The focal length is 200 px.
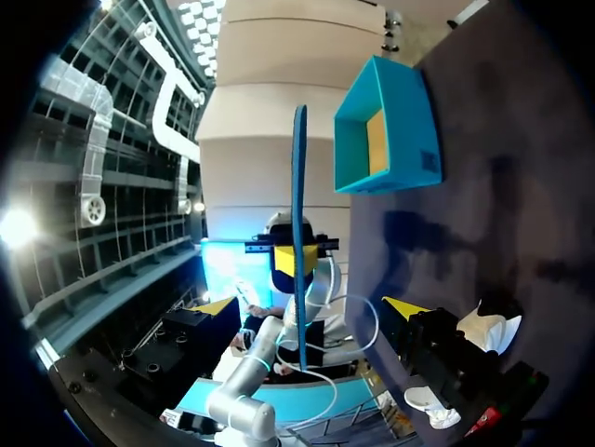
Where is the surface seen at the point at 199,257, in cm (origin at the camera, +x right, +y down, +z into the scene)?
(-409.3, 104.3, 634.5)

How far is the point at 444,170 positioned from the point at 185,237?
24.650 feet

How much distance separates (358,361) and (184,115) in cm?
759.9

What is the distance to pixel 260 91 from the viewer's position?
60.74 inches

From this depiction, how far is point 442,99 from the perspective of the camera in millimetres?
281

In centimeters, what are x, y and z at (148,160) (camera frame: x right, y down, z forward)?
(-440.6, -186.0, 370.9)

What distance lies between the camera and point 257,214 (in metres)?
1.897

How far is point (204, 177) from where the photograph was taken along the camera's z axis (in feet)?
5.273

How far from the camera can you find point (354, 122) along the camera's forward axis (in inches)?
26.02

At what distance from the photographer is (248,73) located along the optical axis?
1434 mm

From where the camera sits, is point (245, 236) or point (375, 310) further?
point (245, 236)

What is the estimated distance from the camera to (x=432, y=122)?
0.322 metres

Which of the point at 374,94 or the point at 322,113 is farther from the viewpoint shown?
the point at 322,113

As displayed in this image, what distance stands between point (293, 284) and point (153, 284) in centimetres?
592.4

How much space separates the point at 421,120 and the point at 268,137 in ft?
4.551

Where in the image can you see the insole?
(299,224)

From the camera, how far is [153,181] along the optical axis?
4.074 meters

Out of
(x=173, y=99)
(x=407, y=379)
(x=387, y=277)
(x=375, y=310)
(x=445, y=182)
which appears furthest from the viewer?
(x=173, y=99)
